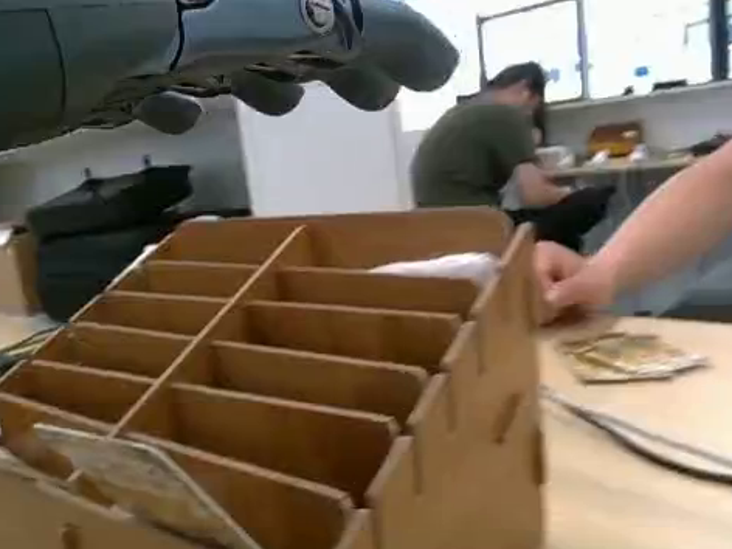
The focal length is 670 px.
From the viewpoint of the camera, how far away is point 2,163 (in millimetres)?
997

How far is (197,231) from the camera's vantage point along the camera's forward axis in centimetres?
33.2

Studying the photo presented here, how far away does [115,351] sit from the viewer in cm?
28.0

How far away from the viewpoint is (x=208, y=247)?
330 mm

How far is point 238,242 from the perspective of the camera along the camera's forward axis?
322 millimetres

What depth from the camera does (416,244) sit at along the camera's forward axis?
10.95 inches
